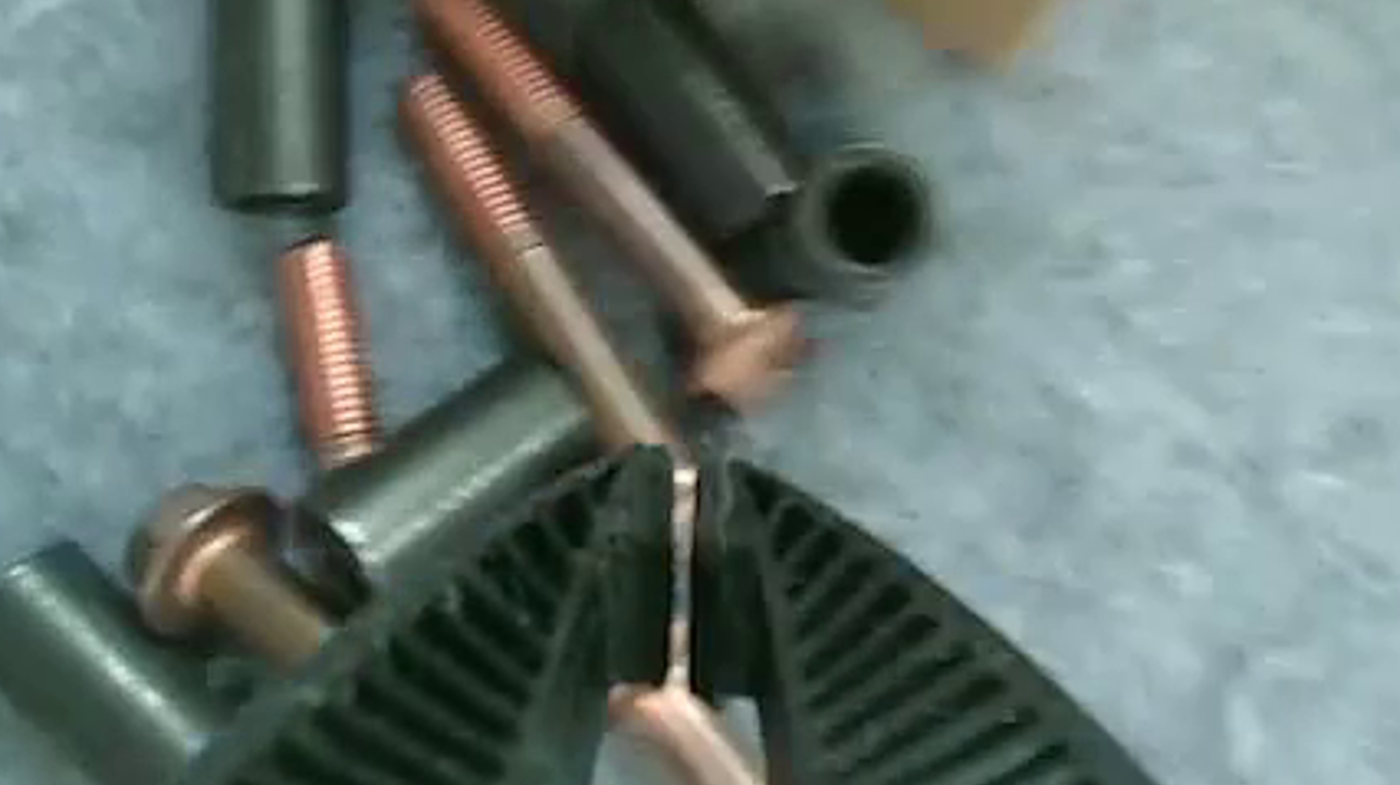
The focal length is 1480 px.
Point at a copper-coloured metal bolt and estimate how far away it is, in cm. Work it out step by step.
Location: (750, 346)
Edges: (421, 20), (778, 384)
Size in pixels = sqrt((778 - 421)^2 + (384 - 20)^2) = 510 px
True size ≈ 7.0 cm
Depth = focal length * true size / size in pixels = 1480 * 7.0 / 510 = 20.3 cm
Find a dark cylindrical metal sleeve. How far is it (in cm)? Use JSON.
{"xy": [57, 642], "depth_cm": 17.7}
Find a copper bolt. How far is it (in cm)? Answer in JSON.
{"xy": [202, 566], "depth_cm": 18.0}
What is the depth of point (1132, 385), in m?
0.20
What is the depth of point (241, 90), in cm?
19.1
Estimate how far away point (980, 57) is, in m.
0.20
